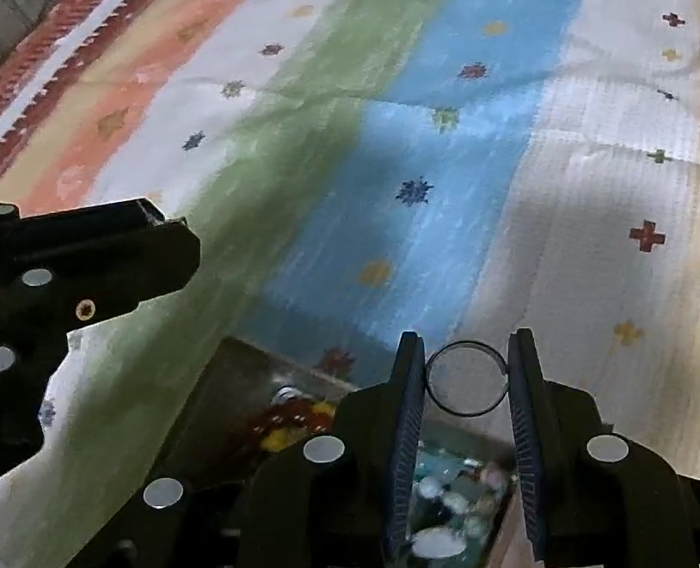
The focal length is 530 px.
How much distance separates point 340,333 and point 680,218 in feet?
0.661

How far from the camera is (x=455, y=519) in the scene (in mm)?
216

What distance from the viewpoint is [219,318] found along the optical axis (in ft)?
1.021

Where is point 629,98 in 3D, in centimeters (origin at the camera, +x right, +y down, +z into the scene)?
(18.0, -12.2, 29.7)

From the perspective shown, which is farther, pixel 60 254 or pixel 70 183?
pixel 70 183

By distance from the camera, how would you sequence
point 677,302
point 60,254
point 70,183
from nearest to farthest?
point 60,254, point 677,302, point 70,183

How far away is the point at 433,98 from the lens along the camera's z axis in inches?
13.85

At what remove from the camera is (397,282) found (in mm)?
294

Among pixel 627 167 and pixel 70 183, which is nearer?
pixel 627 167

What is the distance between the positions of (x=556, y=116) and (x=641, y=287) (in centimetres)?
13.1

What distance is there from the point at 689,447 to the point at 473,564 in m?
0.114

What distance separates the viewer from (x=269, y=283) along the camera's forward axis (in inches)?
12.40

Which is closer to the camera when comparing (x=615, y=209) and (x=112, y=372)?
(x=615, y=209)

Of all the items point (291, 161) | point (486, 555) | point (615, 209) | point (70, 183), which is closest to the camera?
point (486, 555)

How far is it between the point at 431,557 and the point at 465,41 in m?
0.354

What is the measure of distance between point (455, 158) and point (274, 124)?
0.468ft

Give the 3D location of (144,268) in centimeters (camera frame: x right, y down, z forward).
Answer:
(-5.0, -0.3, 12.2)

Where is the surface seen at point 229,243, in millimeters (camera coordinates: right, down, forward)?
(-79, -24, 336)

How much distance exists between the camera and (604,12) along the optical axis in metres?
0.349

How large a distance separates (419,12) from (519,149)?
18.5 cm

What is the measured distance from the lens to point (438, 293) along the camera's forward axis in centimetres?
28.3

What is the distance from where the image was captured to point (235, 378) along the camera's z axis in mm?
242

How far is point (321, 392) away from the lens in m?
0.244
